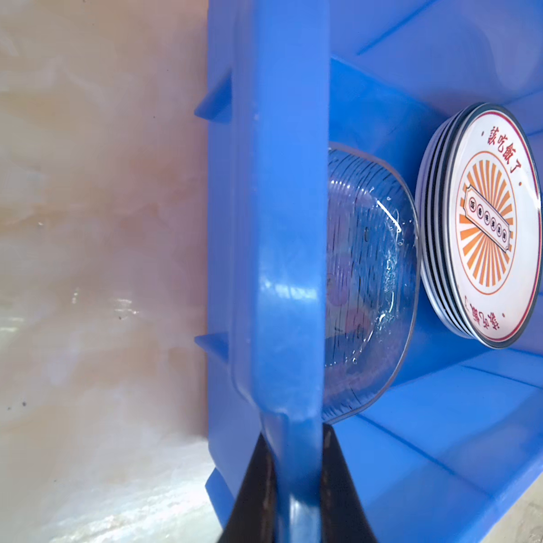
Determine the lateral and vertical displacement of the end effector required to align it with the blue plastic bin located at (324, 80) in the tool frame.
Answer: right 0.3 in and up 3.6 in
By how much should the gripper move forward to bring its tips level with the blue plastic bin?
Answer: 0.7 in
